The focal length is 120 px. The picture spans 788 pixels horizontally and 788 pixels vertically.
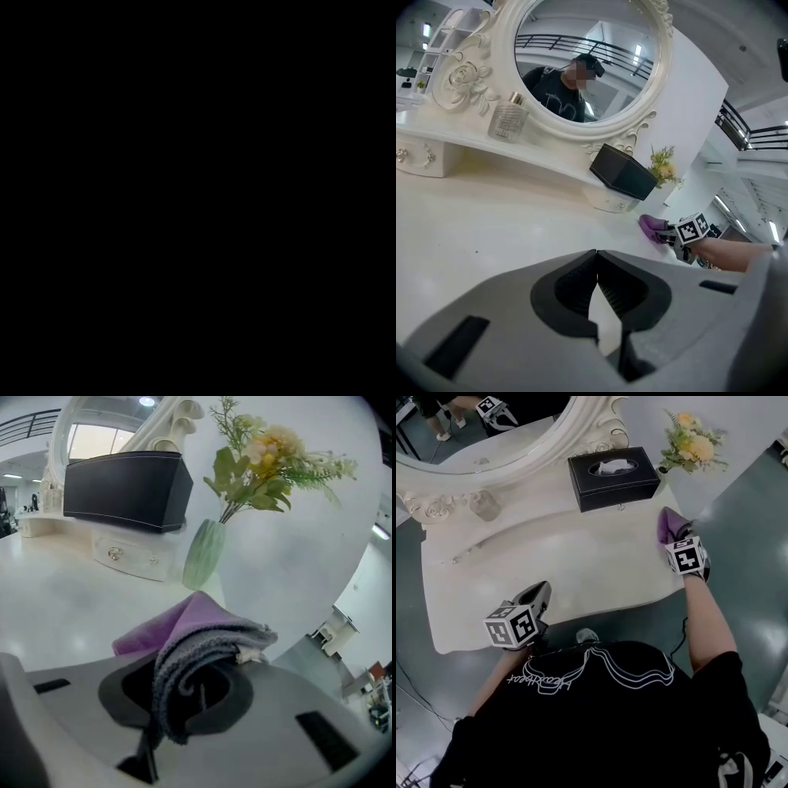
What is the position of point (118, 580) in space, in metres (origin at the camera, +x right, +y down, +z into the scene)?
(-0.135, -0.021, 0.177)

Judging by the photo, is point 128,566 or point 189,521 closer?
point 128,566

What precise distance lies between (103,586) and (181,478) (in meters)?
0.19

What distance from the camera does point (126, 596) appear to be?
6.16 inches

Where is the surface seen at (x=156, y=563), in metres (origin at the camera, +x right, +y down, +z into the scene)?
(-0.065, -0.047, 0.186)

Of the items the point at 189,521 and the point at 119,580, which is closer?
the point at 119,580

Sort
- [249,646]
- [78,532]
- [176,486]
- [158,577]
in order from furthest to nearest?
[78,532]
[158,577]
[176,486]
[249,646]

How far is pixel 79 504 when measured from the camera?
0.10m

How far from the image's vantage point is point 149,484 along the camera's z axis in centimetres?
9.5

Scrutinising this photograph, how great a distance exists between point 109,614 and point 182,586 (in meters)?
0.14

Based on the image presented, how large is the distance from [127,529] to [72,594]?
0.13 m

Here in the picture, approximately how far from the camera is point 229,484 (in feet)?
0.43

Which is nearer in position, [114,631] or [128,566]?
[114,631]

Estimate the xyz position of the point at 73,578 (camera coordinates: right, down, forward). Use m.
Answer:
(-0.205, -0.023, 0.137)

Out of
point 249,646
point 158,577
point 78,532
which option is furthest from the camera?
point 78,532

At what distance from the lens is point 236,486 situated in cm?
12.9

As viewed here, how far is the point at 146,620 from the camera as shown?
0.14 meters

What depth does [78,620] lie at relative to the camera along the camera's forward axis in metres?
0.10

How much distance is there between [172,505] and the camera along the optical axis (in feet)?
0.40

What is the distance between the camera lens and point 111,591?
0.15 meters

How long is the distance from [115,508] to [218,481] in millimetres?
148

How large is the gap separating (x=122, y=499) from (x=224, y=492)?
142mm

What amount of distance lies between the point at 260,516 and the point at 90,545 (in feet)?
1.56
